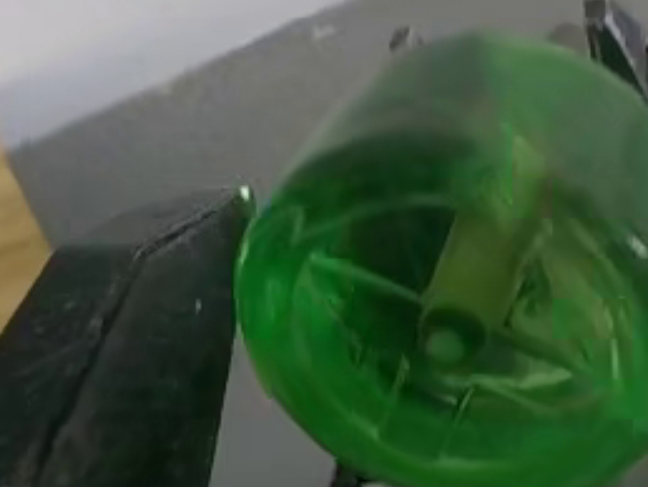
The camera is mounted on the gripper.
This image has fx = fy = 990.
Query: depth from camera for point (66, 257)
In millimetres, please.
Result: 84 millimeters
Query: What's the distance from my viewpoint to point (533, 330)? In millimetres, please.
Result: 91 millimeters
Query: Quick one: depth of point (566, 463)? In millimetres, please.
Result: 95 millimeters
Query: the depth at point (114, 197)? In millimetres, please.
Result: 784 millimeters
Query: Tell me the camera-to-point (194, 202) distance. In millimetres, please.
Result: 99 millimeters
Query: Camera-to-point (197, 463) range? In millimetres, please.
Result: 88 millimeters
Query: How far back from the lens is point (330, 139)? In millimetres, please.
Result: 94 millimeters
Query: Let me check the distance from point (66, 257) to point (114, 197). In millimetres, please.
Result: 714 millimeters
